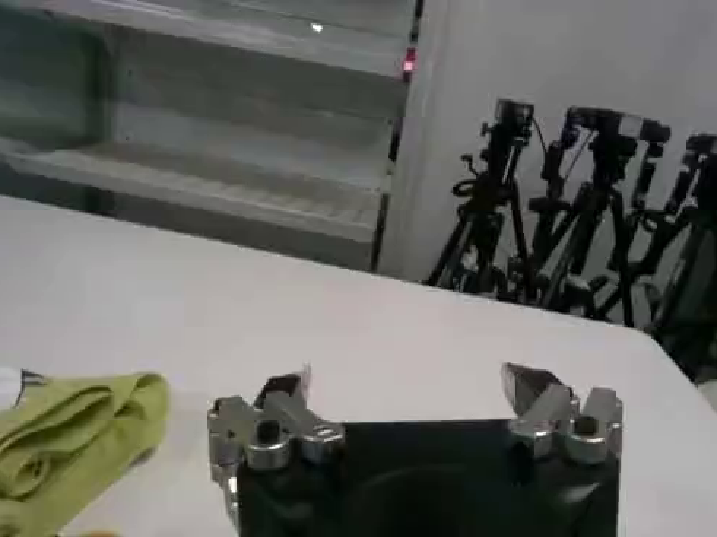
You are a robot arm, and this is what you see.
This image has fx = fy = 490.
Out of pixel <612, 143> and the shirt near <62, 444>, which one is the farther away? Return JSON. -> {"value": "pixel <612, 143>"}
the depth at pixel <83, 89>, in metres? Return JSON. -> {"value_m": 1.43}
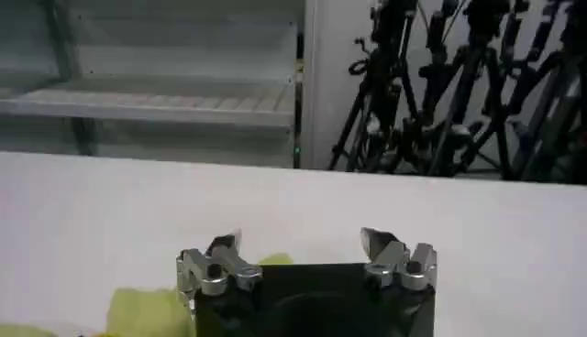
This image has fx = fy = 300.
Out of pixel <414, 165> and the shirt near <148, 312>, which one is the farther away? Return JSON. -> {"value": "pixel <414, 165>"}
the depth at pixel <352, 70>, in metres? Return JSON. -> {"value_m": 1.03}
